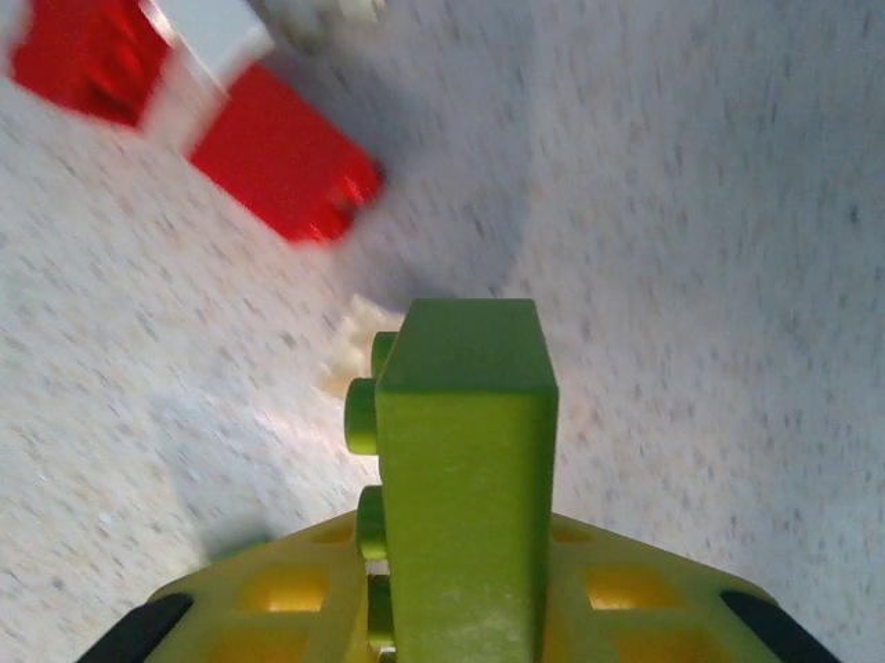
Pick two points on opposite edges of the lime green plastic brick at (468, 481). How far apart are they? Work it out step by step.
True size ≈ 1.9 cm
Opposite edges: (383, 481), (551, 481)
Apparent size = 551 − 383 = 168 px
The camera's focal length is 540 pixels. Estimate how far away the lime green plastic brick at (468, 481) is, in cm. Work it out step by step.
Distance = focal length × true size ÷ apparent size = 540 × 1.9 ÷ 168 = 6.1 cm
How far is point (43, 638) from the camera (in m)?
0.213
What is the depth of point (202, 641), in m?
0.056
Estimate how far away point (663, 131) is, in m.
0.161
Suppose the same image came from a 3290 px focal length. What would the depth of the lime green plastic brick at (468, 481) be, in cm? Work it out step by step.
Distance = focal length × true size ÷ apparent size = 3290 × 1.9 ÷ 168 = 37.2 cm
